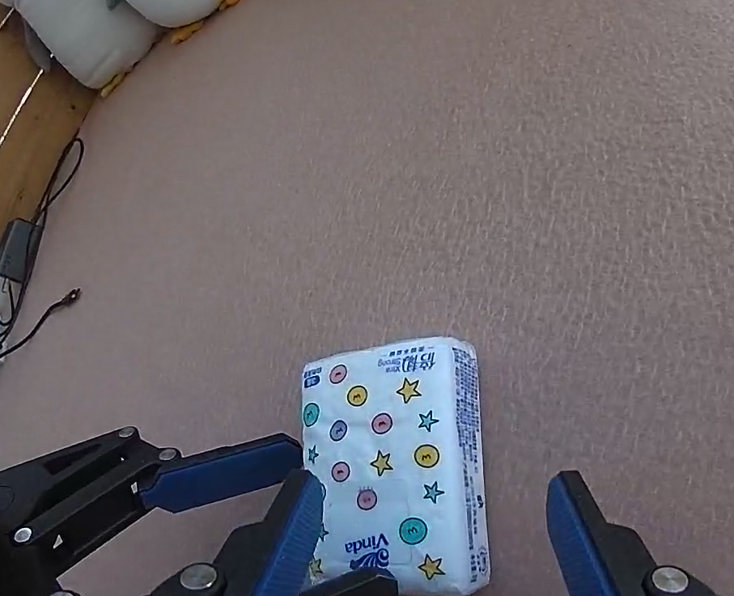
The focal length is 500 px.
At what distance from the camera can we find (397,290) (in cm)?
18.5

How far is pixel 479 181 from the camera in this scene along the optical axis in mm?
181

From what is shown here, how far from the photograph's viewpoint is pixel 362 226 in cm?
20.5

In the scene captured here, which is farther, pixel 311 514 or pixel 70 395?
pixel 70 395

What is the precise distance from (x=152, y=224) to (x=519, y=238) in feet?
0.808

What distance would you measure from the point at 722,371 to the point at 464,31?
191 mm

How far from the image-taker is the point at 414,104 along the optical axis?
0.705ft

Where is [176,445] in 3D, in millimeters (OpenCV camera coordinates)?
(-97, 70, 229)

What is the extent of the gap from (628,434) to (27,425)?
17.73 inches

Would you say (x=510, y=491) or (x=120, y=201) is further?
(x=120, y=201)

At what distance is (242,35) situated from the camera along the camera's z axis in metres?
0.350

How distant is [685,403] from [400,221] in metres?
0.123

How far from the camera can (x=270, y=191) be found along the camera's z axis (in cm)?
24.8

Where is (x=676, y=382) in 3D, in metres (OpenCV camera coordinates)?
(0.087, 0.022, 0.121)

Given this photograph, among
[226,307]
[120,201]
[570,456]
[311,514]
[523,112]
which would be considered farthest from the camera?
[120,201]

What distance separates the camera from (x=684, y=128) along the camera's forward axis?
5.62 inches

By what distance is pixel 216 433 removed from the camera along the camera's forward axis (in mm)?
214
